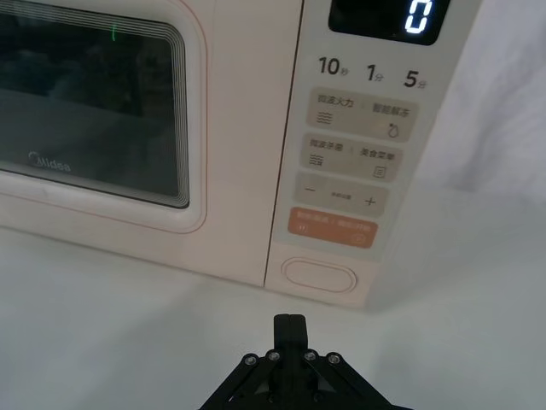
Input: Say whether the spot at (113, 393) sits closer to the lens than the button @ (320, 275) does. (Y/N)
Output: Y.
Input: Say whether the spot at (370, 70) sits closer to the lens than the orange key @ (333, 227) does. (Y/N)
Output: Y.
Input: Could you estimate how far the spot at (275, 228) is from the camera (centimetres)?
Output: 24.1cm.
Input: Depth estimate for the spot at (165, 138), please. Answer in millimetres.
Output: 225mm.
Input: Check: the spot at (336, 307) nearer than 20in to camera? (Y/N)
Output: Y.
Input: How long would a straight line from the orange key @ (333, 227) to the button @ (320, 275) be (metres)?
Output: 0.046m.
